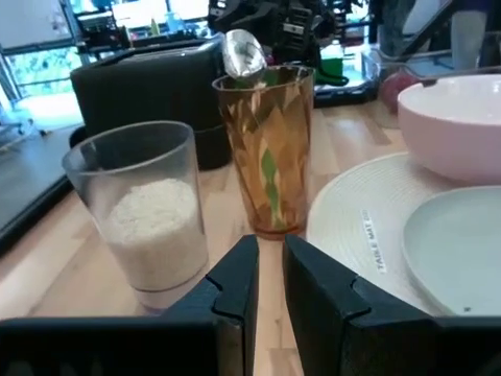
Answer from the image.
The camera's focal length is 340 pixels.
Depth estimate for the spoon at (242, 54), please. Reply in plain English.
The spoon at (242, 54) sits 32 centimeters from the camera.
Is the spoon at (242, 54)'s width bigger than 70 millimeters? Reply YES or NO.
NO
